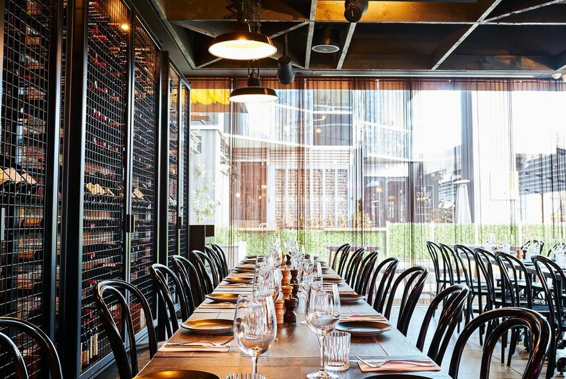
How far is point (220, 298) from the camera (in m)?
3.046
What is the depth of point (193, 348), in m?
1.896
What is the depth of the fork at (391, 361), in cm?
171.9
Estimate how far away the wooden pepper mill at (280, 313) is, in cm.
250.2
